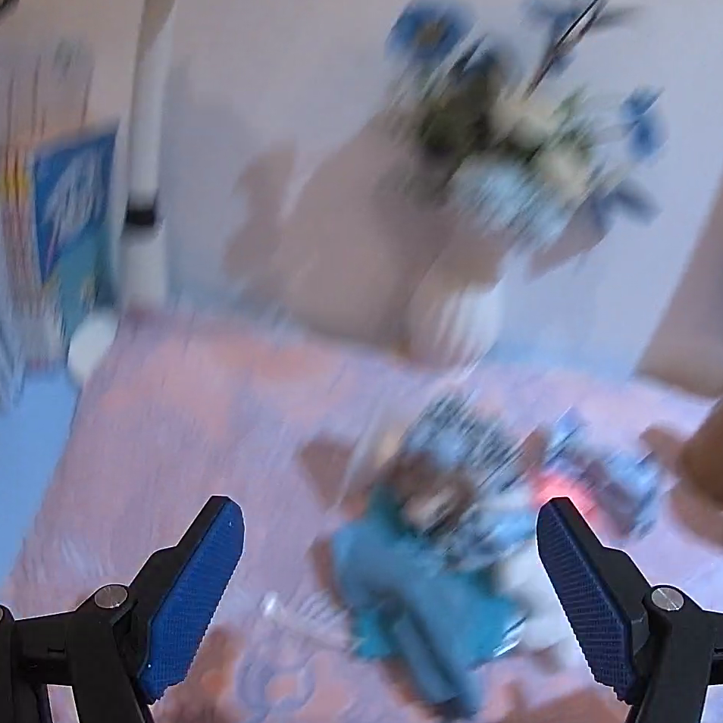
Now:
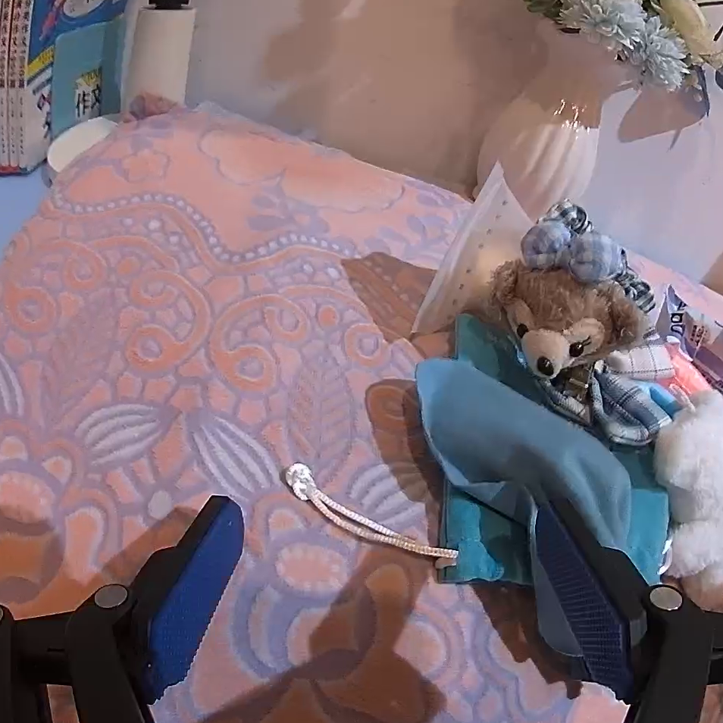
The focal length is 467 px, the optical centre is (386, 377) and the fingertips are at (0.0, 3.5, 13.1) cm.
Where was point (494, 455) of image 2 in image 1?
[385, 585]
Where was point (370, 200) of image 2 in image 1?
[316, 386]
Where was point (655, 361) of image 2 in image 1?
[515, 502]
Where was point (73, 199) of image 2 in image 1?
[102, 416]
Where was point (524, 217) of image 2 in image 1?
[420, 398]
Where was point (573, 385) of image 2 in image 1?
[442, 533]
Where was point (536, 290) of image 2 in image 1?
[411, 473]
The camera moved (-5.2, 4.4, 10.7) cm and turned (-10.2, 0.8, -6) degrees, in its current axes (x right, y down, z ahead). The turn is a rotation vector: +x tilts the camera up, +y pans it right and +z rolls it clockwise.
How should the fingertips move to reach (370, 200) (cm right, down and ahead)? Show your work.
Same point in image 1: (316, 386)
Lens distortion: too large to triangulate
Depth by eye ≈ 29.2 cm
Right of the camera ≈ -1.0 cm
Down from the camera ≈ -11.7 cm
Offset = (right, down, depth) - fingertips = (-1.0, -11.7, 29.2) - (0.0, 3.5, 13.1) = (-1.0, -15.2, 16.1) cm
Between the fingers? no
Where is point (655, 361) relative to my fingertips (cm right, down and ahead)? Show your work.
Same point in image 1: (515, 502)
Lens distortion: too large to triangulate
Depth by eye ≈ 19.4 cm
Right of the camera ≈ 12.7 cm
Down from the camera ≈ -0.8 cm
Offset = (right, down, depth) - fingertips = (12.7, -0.8, 19.4) - (0.0, 3.5, 13.1) = (12.7, -4.3, 6.3) cm
Between the fingers? no
